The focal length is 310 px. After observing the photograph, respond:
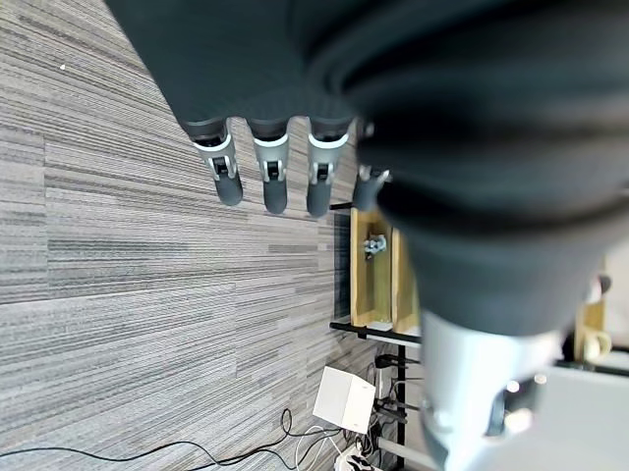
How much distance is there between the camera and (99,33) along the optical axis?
607 millimetres

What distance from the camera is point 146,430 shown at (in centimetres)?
71.6

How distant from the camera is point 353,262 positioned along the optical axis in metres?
1.361

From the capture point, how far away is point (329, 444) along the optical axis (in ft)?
4.563

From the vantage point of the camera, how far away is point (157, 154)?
0.715 meters

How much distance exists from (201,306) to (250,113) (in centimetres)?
82.5

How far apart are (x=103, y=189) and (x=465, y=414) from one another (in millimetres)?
749

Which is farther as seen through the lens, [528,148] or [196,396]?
[196,396]

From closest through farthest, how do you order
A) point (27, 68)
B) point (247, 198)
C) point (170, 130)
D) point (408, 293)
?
point (27, 68)
point (170, 130)
point (247, 198)
point (408, 293)

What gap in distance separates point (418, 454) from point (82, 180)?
6.103 ft

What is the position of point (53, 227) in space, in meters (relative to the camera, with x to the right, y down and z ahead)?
(-0.489, -0.053, 0.562)

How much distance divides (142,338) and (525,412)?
79.4cm

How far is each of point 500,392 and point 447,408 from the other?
1.4 centimetres

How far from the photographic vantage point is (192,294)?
0.807 meters

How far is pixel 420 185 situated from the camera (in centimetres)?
6.3

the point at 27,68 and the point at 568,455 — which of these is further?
the point at 568,455

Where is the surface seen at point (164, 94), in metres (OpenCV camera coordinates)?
(-0.042, -0.043, 0.082)

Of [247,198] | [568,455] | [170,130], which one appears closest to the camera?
[170,130]

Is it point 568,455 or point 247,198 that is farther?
point 568,455

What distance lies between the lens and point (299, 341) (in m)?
1.203

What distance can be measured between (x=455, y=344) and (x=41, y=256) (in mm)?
713

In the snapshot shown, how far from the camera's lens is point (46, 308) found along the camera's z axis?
0.556m

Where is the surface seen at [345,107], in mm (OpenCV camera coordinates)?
(6, -38, 79)
